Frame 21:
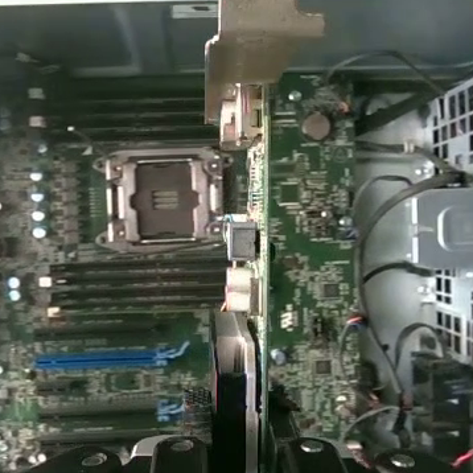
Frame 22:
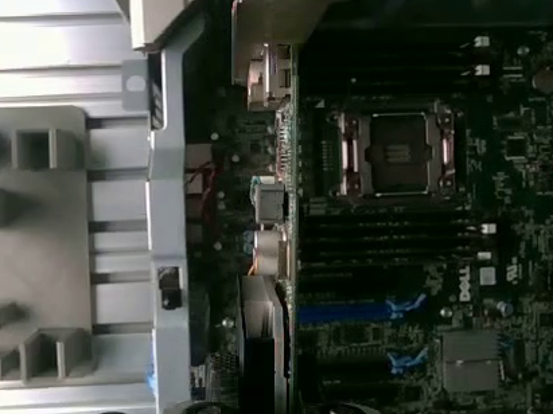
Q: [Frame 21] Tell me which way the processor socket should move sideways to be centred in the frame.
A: right
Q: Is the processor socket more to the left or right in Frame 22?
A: right
